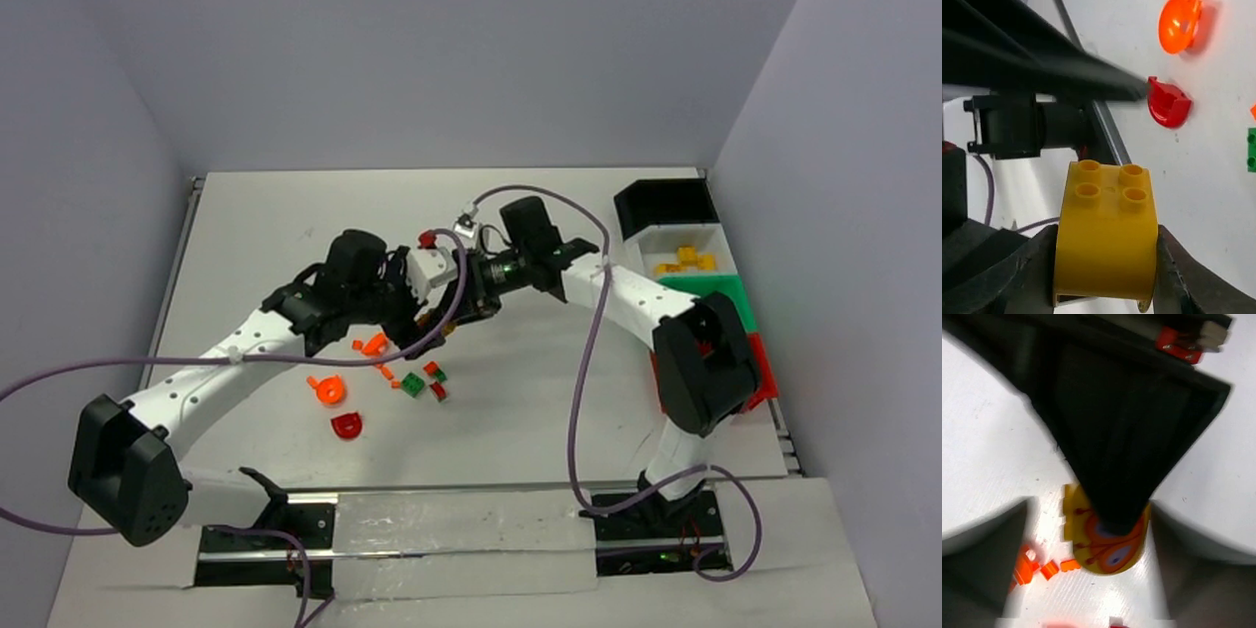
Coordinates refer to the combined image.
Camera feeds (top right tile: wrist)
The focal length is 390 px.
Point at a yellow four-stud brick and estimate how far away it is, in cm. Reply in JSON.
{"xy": [1104, 231], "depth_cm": 12.7}
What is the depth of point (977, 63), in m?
0.116
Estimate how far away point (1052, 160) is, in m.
0.687
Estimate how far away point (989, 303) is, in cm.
7.5
